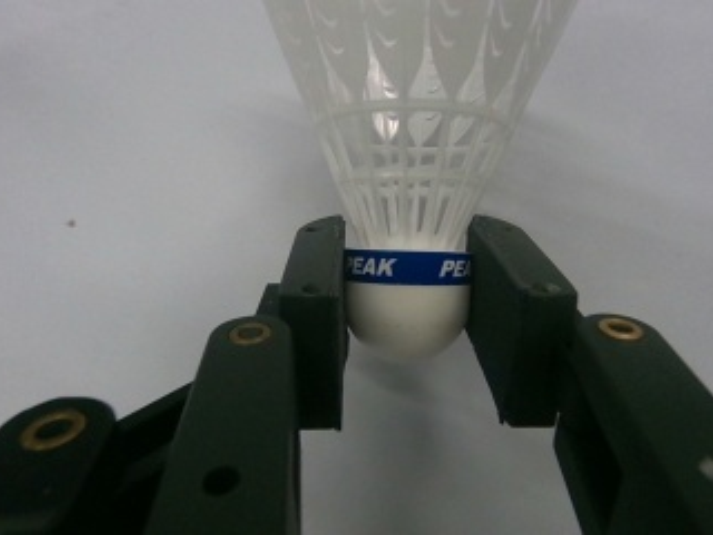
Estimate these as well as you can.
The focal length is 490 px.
Query: distance camera the spot at <70, 315>
A rough figure will do. Don't use digits.
Result: Six inches
Query: Camera-to-spot at <382, 177> range? A rough figure will do. Don't use digits.
Result: Four inches
Query: The spot at <163, 400> — depth? A rough figure will do. Don't use digits.
Result: Three inches
Query: I'd like to know the distance between the spot at <609, 422> and the spot at <183, 45>. A rough figure will do. Don't use digits.
Result: Six inches
Query: how far away is the spot at <27, 328> from the spot at <172, 85>
A rough figure will do. Don't use digits.
Result: Three inches
Query: What is the depth separation between the spot at <609, 422> and the spot at <27, 328>, the farther of the two? A rough figure will do. Don't use digits.
Result: Three inches
